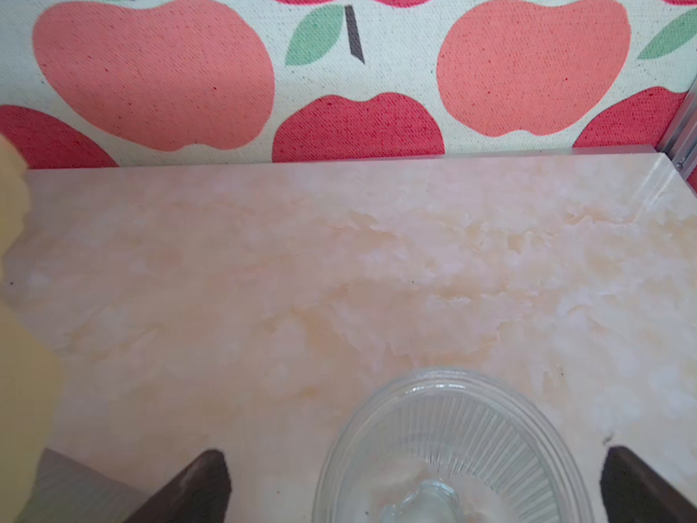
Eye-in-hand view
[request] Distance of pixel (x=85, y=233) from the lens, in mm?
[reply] 365 mm
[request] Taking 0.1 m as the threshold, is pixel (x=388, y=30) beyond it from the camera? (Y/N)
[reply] Y
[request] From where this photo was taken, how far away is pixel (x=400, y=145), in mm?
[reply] 429 mm
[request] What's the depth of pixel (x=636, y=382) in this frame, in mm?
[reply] 242 mm
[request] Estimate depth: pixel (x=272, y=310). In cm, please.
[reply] 30.4 cm
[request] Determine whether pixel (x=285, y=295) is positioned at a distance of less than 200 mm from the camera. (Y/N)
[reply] N
